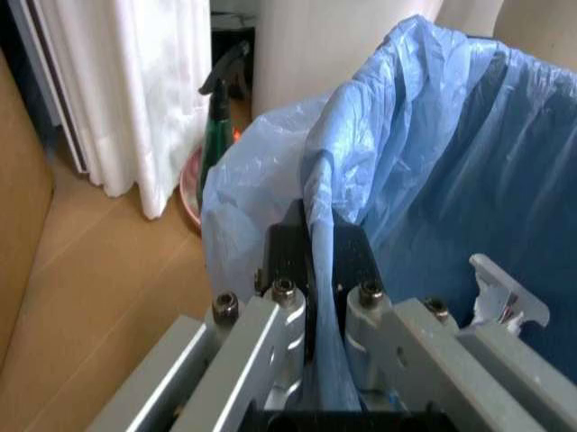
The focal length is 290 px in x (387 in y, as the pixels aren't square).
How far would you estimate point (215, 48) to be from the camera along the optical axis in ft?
2.477

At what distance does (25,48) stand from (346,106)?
0.546m

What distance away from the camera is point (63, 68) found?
0.410 meters

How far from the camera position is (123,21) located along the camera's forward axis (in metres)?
0.352

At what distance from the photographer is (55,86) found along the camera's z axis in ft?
1.402

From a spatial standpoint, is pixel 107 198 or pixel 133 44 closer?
pixel 133 44

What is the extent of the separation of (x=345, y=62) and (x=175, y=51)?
277 millimetres

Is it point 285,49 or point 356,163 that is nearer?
point 356,163

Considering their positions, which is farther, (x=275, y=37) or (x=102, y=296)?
(x=275, y=37)

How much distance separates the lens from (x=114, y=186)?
513 mm

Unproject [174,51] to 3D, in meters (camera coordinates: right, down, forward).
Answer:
(-0.169, -0.188, 0.443)

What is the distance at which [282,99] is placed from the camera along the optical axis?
59.1 centimetres

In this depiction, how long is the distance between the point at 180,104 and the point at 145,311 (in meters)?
0.260

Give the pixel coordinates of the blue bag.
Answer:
[434, 181]

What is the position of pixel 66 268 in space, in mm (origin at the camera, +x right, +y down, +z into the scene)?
(-334, 59, 443)

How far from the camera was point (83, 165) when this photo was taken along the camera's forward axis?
505mm

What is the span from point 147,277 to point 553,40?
1054 mm

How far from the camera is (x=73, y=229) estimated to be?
0.478 meters
